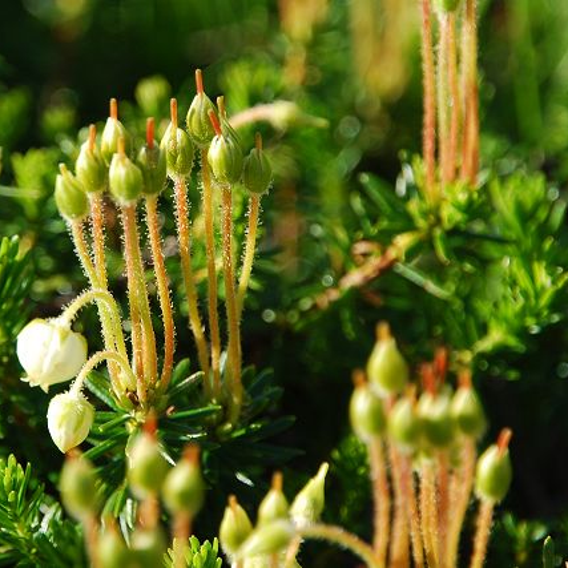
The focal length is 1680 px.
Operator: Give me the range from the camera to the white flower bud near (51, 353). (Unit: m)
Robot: Its depth is about 0.155 meters.
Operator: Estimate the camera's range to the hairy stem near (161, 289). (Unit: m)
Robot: About 0.160 meters from the camera.
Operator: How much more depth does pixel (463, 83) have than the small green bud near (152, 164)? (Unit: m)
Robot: Roughly 0.029 meters farther from the camera.
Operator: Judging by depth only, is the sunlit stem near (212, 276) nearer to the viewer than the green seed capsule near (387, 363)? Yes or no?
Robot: no
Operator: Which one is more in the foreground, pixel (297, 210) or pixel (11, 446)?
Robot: Pixel (11, 446).
